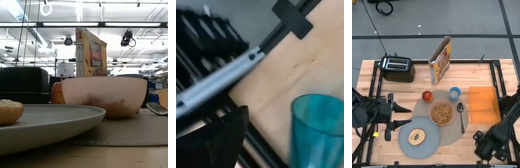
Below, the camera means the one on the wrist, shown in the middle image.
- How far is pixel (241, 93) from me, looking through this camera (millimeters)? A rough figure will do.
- 294 millimetres.
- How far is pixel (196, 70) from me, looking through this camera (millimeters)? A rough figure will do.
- 303 millimetres.
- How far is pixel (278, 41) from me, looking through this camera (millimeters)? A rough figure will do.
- 232 millimetres.
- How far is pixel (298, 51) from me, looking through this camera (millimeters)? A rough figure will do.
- 221 millimetres.
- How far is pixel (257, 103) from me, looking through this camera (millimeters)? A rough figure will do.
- 283 millimetres.
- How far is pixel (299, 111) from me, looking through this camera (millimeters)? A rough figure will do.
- 220 millimetres.
